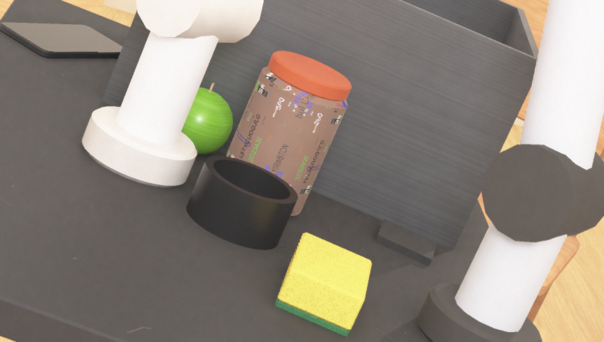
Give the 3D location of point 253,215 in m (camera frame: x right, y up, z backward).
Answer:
(-0.043, -0.040, -1.370)

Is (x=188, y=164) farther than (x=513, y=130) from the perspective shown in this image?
No

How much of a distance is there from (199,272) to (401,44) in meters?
0.398

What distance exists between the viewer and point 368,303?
1.375 metres

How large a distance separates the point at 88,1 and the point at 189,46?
181.5 centimetres

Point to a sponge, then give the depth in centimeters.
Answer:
[325,284], 127.0 centimeters

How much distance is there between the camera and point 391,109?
62.27 inches

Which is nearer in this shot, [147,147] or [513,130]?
[147,147]

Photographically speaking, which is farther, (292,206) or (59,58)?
(59,58)

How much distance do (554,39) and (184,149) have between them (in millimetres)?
370

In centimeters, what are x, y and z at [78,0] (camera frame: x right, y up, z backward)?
(-45.9, 35.0, -316.1)

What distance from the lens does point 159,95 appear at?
141.5cm

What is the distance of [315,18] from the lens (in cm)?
156.1

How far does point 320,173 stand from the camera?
5.270ft

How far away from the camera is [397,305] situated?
1400 mm

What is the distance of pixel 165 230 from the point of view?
133.9 centimetres

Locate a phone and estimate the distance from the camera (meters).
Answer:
(62, 40), 1.722 meters

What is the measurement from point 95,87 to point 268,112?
26.9 cm

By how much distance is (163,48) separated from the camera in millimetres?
1405
